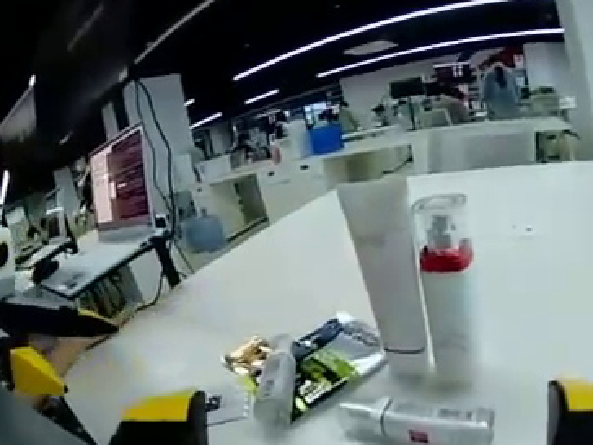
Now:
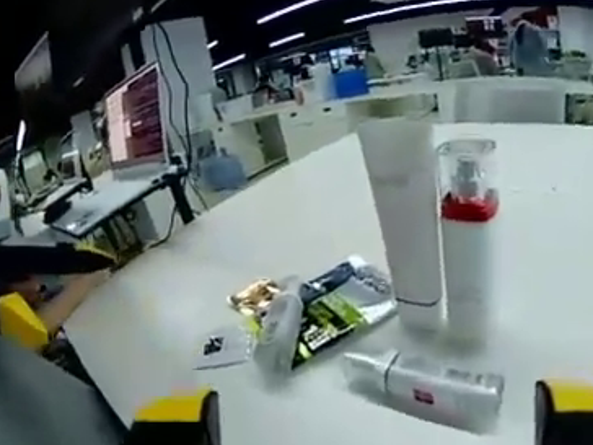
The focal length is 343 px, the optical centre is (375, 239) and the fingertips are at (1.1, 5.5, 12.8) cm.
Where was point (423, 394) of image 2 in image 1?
[418, 434]
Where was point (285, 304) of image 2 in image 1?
[279, 361]
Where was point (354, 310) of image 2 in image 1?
[345, 363]
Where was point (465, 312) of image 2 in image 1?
[450, 356]
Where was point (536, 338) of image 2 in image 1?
[522, 371]
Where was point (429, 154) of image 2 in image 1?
[404, 212]
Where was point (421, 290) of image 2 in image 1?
[407, 339]
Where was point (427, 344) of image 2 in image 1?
[417, 390]
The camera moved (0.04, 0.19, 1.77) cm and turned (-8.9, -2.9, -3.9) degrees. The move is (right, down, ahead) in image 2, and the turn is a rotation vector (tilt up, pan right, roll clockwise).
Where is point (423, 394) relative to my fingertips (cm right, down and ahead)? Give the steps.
Same point in image 1: (418, 434)
Lens distortion: too large to triangulate
Depth by eye ~ 22.2 cm
Right of the camera ~ 3.4 cm
Down from the camera ~ 11.0 cm
Offset = (right, down, depth) - fingertips = (3.4, 11.0, 22.2) - (1.1, 5.5, 12.8) = (2.3, 5.5, 9.4) cm
Between the fingers? no
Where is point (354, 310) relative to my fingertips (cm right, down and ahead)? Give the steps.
Same point in image 1: (345, 363)
Lens distortion: small
With the camera's turn undone = (345, 363) rotated by (8.9, 2.9, 3.9) degrees = (357, 304)
Parallax in y = 304 - 310 = -6 px, too small to triangulate
Depth by eye ~ 33.8 cm
Right of the camera ~ -2.2 cm
Down from the camera ~ 7.2 cm
Offset = (right, down, depth) - fingertips = (-2.2, 7.2, 33.8) - (1.1, 5.5, 12.8) = (-3.3, 1.7, 21.0) cm
Between the fingers? no
